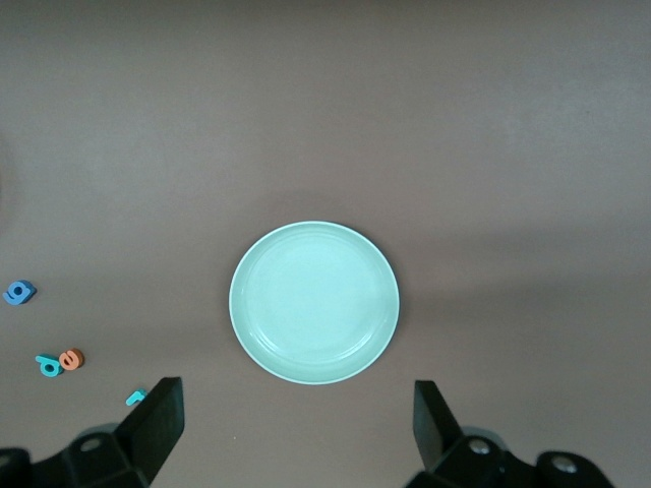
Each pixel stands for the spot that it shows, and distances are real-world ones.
Please estimate how far the point at [388, 55] lies from the point at [45, 237]. Reply in plain English.
Answer:
About 464mm.
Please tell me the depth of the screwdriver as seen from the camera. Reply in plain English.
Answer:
I can't spot any screwdriver.
Does the photo show a green plate?
Answer:
Yes
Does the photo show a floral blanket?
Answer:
No
